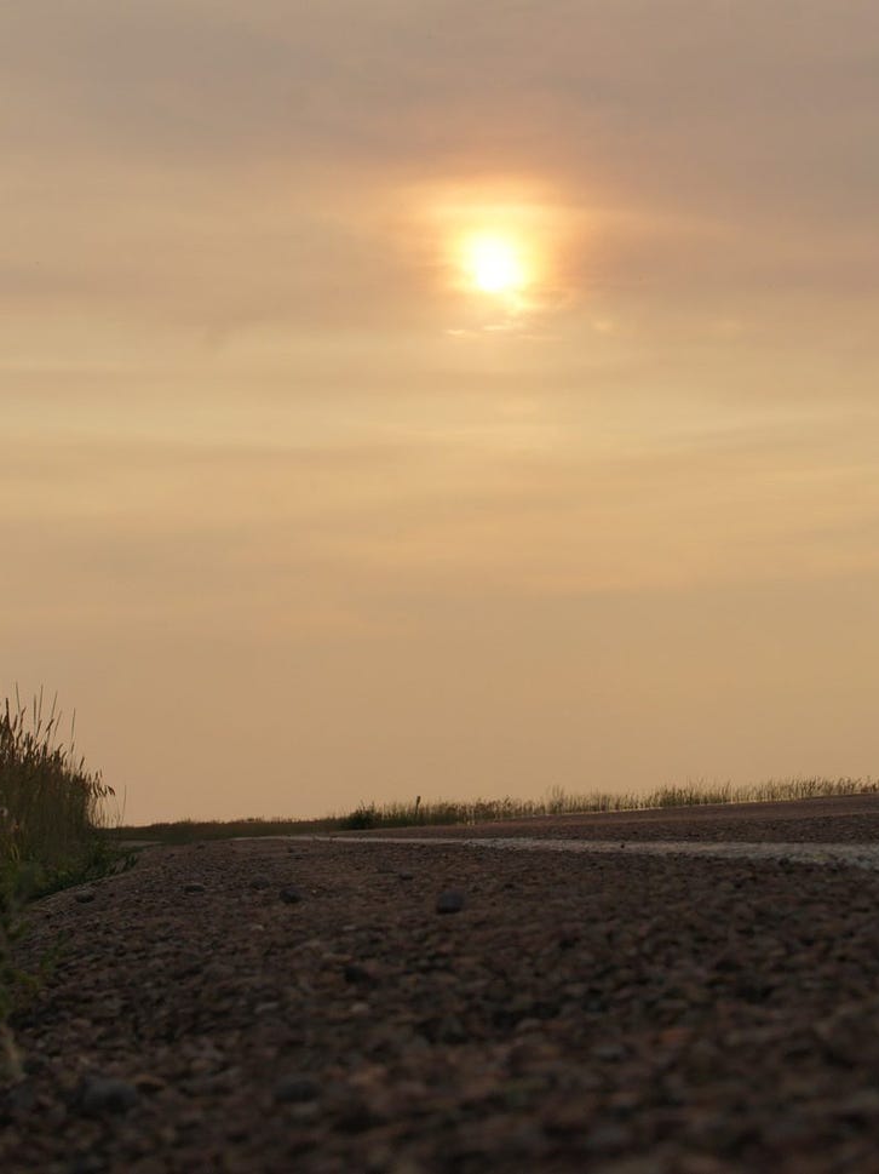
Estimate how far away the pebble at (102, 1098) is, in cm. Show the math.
Endpoints: (74, 1097), (138, 1095)
Real size ≈ 13.2 cm
Size in the image = √((138 - 74)² + (1097 - 1095)²) = 64 px
Focal length ≈ 1570 px
Depth = focal length × real size / size in the image = 1570 × 13.2 / 64 = 323.8 cm
